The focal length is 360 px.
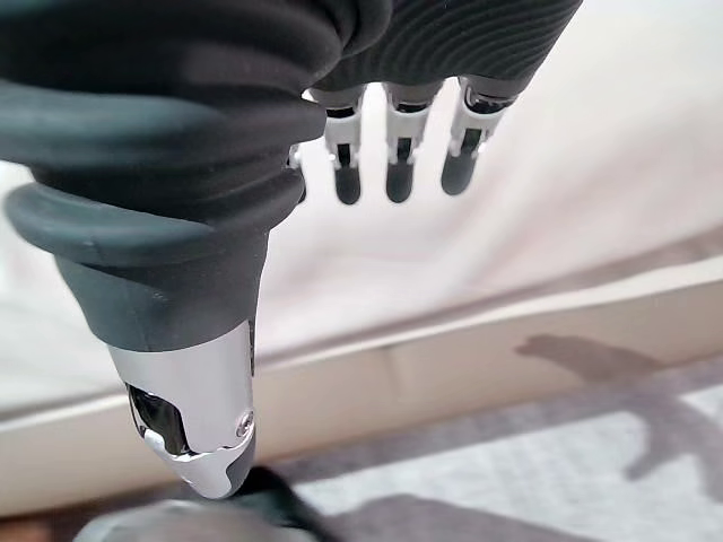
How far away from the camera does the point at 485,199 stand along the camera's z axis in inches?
12.00

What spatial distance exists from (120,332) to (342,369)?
333mm

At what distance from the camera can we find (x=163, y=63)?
1.80 inches

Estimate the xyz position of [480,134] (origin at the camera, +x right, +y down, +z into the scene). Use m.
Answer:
(0.054, -0.061, 0.143)

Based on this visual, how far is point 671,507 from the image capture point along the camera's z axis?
531mm

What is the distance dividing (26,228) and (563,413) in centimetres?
71.4

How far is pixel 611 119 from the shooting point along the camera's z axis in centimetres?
29.3

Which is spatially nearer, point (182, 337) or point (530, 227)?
point (182, 337)

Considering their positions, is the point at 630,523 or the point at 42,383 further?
the point at 630,523

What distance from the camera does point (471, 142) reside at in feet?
0.481

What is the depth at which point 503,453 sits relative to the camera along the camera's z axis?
1.880ft

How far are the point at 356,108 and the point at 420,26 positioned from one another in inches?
1.65

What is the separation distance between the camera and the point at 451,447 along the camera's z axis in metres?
0.579

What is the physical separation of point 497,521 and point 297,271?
494 mm

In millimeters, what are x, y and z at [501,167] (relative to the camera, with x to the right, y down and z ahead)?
(126, -99, 294)

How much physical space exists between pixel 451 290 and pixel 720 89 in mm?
282

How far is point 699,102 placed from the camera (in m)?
0.299

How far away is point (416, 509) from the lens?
21.28 inches

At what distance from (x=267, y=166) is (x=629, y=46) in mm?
383

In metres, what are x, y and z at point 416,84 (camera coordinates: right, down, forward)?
(0.022, -0.065, 0.113)

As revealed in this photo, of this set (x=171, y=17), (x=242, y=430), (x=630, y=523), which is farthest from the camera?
(x=630, y=523)

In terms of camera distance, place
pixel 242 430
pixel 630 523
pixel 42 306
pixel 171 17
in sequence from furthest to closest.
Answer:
pixel 630 523
pixel 42 306
pixel 242 430
pixel 171 17

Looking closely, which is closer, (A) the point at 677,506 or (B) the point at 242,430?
(B) the point at 242,430
